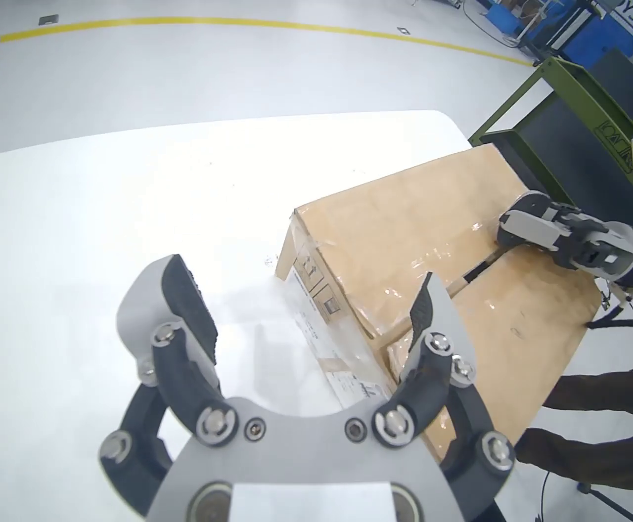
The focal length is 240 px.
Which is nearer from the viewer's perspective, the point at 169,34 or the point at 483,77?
the point at 169,34

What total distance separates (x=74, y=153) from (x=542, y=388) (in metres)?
0.62

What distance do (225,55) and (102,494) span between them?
6.588ft

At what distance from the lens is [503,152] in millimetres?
967

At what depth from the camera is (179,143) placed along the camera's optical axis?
1.229ft

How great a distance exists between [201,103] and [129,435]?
1578 millimetres

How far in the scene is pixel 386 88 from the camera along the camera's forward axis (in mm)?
1755

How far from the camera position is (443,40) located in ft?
8.08

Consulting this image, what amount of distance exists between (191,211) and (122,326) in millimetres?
300

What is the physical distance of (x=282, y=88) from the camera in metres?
1.44

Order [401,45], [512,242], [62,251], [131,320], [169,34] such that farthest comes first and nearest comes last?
1. [401,45]
2. [169,34]
3. [62,251]
4. [512,242]
5. [131,320]

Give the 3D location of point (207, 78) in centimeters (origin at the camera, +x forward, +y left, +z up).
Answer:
(131.2, 58.7, 107.8)

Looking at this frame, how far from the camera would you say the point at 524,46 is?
3.22 metres

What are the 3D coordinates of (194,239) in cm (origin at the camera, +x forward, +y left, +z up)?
(32.6, 15.9, 3.4)

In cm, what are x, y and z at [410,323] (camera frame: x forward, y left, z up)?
(18.0, -7.8, -4.5)

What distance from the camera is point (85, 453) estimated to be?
21.6 cm

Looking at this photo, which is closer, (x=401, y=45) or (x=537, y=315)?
(x=537, y=315)

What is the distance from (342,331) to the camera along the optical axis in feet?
0.65

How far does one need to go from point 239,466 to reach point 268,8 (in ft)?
9.02

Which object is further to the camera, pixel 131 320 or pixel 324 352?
pixel 324 352

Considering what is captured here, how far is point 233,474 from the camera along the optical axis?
51 mm

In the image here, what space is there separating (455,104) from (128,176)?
2.59 metres

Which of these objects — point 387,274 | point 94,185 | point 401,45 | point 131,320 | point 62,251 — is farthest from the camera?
point 401,45
